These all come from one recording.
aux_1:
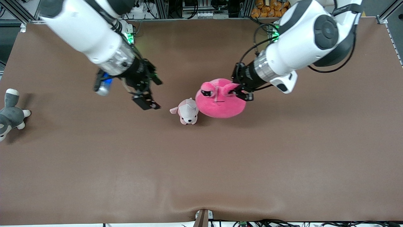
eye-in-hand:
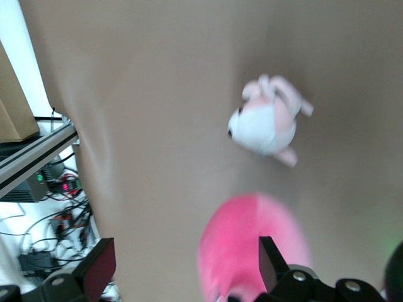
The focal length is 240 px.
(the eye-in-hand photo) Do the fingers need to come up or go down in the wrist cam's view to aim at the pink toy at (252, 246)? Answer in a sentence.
To face the pink toy at (252, 246) head-on, the arm should shift in its camera frame down.
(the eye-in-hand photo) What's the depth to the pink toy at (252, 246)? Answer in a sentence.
From where the picture was taken, the pink toy at (252, 246) is about 11.4 inches away.
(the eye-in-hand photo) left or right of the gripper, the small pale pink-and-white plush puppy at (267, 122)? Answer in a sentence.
Horizontally, the small pale pink-and-white plush puppy at (267, 122) is offset from the gripper to the right.
